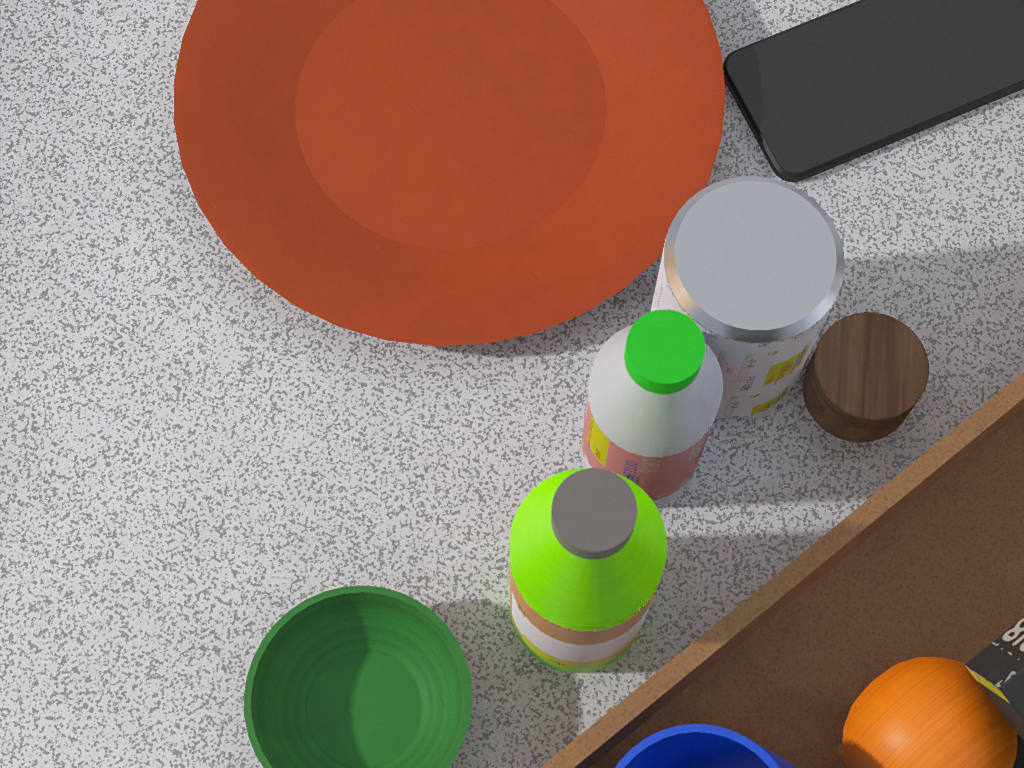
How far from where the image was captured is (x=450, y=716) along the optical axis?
0.726m

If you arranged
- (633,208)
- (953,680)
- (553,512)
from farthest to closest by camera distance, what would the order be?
(633,208)
(953,680)
(553,512)

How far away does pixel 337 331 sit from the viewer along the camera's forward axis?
80.1 cm

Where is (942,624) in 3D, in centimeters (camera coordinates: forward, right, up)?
(75.3, 19.0, -10.6)

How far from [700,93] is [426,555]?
0.257 m

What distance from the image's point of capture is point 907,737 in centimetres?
66.5

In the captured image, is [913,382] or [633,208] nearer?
[913,382]

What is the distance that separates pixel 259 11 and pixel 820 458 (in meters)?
0.349

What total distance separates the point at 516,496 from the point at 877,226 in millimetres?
219

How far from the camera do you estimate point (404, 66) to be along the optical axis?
84.1 cm

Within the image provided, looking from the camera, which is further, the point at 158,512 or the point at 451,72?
the point at 451,72

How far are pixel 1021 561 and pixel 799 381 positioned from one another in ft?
0.419

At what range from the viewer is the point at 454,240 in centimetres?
81.1

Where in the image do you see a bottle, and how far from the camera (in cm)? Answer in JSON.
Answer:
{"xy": [584, 568], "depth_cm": 61.3}

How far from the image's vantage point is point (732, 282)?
69.0cm

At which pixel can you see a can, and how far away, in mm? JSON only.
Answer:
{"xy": [752, 283], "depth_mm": 690}

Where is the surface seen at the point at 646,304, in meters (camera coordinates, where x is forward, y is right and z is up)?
(0.805, 0.064, 0.038)

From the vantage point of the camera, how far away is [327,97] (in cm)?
83.6

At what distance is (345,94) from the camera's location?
0.836 metres
